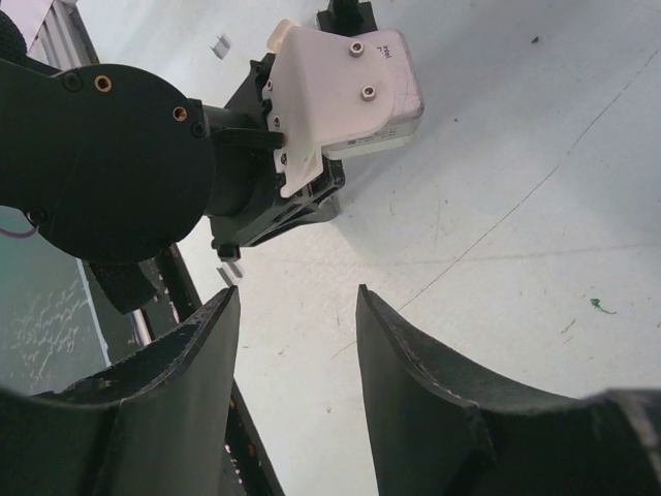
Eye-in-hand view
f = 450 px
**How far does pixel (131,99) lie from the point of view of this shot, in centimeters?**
Somewhere near 11.7 cm.

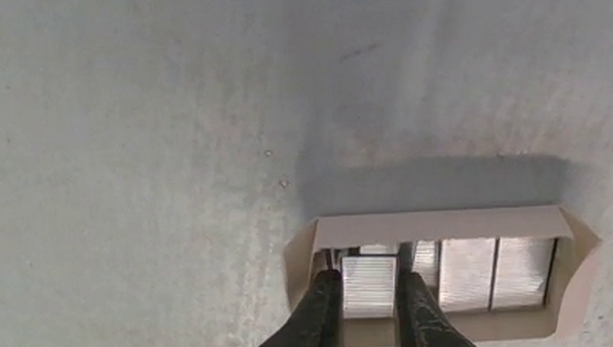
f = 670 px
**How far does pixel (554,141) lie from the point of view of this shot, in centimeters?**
Somewhere near 13.3 cm.

